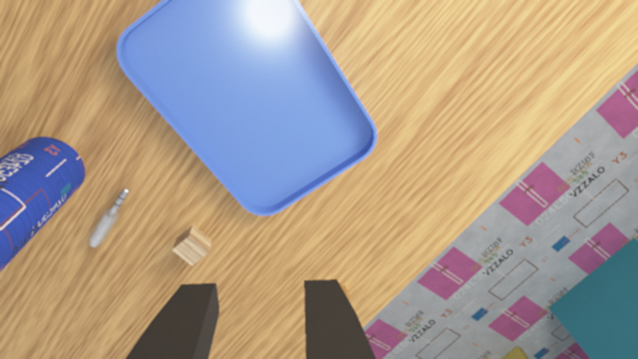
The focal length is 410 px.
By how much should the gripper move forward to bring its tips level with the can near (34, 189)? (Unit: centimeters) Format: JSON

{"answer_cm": 18.2}

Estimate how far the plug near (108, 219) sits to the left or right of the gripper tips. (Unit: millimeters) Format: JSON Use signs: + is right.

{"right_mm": -159}

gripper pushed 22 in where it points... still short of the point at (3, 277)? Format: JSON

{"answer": false}

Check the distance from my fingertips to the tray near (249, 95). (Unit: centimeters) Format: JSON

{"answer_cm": 25.7}

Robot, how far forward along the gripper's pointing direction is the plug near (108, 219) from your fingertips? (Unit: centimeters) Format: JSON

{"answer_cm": 24.4}

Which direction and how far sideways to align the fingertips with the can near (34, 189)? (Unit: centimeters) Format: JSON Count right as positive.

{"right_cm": -17.0}

